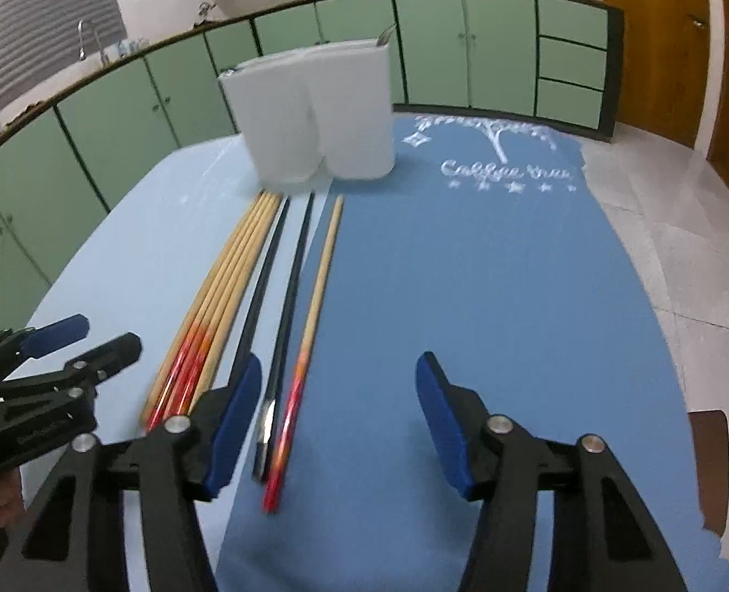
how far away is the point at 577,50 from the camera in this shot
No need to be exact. Approximately 105cm.
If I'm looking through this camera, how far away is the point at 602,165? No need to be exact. The camera is 120cm from the point at 602,165.
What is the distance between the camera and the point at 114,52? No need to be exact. Roughly 116cm.
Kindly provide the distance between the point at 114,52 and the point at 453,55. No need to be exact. Approximately 199cm.
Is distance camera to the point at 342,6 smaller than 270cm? Yes
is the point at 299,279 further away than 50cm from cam No
